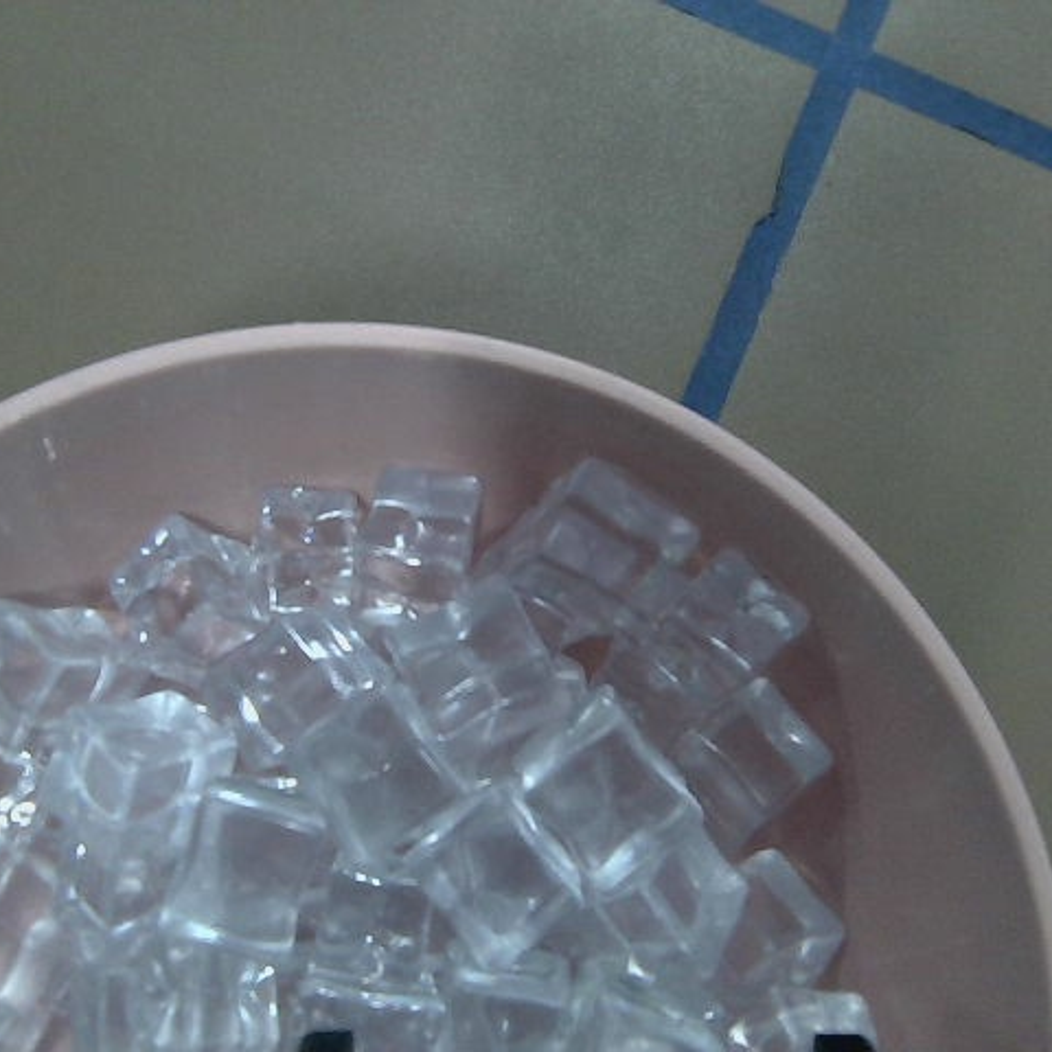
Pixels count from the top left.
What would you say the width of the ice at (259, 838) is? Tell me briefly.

Around 2.1 cm, I'd say.

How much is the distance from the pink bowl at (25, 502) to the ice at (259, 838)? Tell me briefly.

Straight line: 6.8 cm.

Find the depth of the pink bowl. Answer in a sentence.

That's 15.9 cm.

